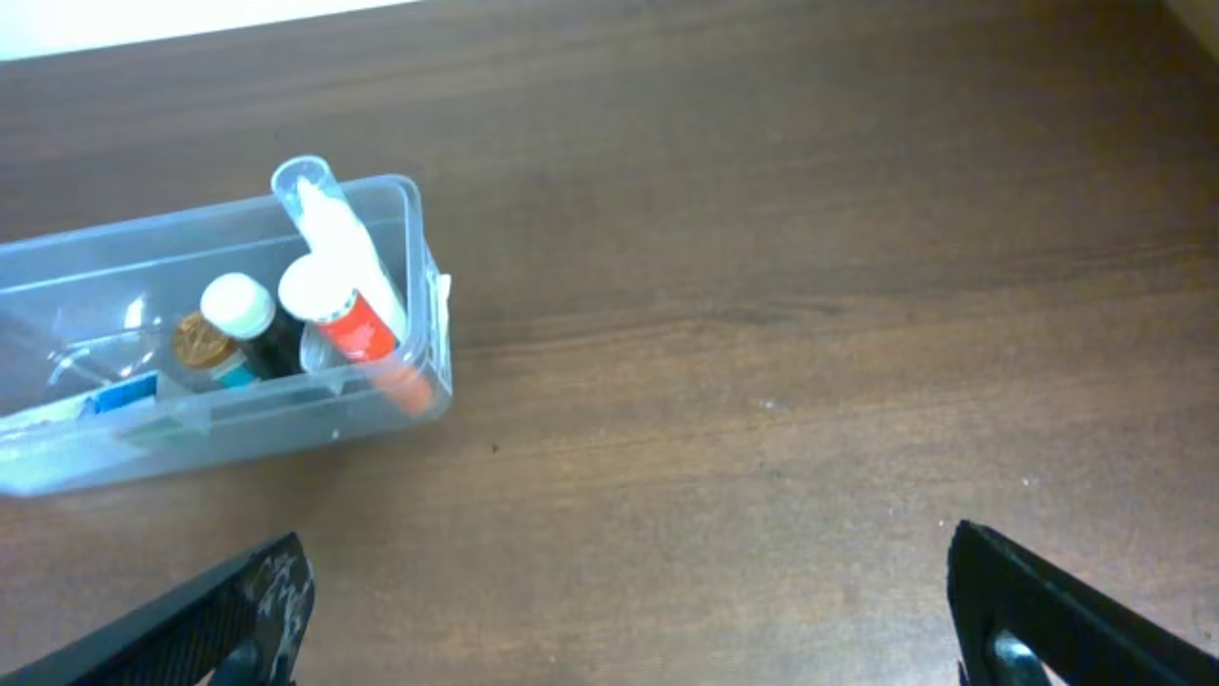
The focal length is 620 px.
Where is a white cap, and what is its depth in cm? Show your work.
Position in the image: (235, 305)
Edges: (213, 282), (261, 330)
Span in pixels = sqrt((261 - 213)**2 + (330 - 282)**2) = 68 px
True span ~ 3.4 cm
Depth = focal length * true span / span in pixels = 620 * 3.4 / 68 = 31.0 cm
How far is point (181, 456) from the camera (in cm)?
38.4
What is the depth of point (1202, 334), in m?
0.398
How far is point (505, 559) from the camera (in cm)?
35.9
